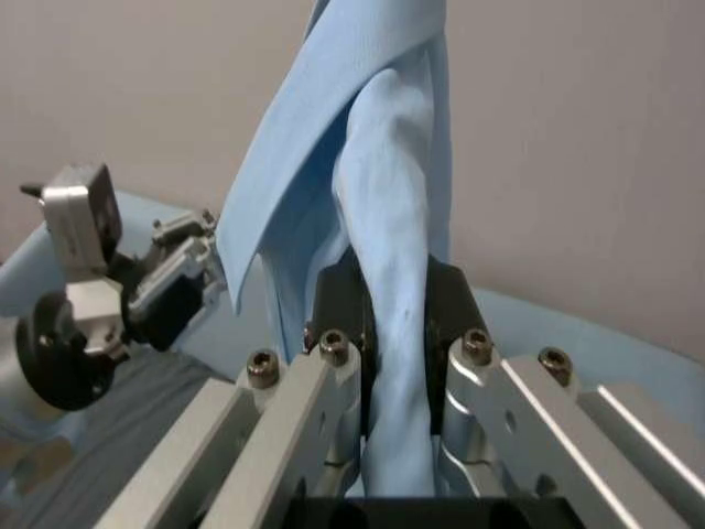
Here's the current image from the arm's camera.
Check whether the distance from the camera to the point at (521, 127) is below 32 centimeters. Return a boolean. false
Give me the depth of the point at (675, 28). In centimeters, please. approx. 46.3 centimeters
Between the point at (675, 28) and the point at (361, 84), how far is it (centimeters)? approx. 57.1 centimeters
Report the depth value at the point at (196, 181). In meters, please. approx. 1.010 meters
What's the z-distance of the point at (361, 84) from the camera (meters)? approx. 0.131 meters
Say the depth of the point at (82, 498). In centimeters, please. approx. 89.4 centimeters
